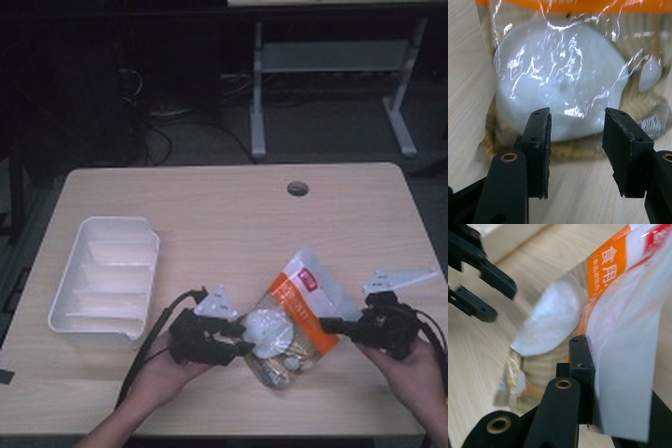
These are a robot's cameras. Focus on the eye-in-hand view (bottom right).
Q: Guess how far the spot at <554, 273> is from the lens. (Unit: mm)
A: It's roughly 286 millimeters from the lens.
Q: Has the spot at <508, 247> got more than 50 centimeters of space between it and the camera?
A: No.
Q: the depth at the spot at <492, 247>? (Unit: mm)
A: 324 millimeters.
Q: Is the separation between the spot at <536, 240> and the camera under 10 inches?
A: No.
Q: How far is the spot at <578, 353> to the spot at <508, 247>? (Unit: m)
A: I'd say 0.310 meters.
